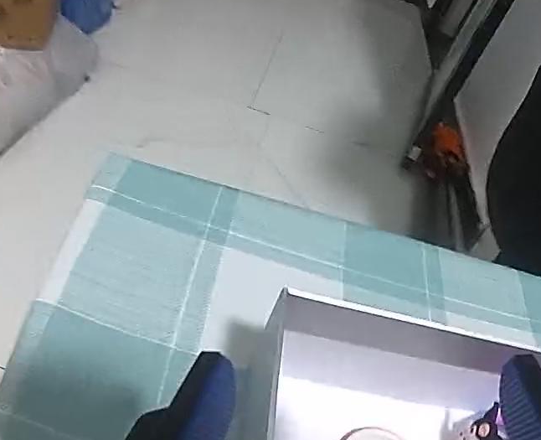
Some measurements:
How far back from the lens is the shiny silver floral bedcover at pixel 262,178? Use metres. not in frame
How far does the spot at pixel 372,13 sit from the spot at pixel 12,282? Use metres. approx. 1.789 m
Please tell me the depth of the spot at pixel 79,117 as seen from the camera. Use metres. approx. 1.009 m
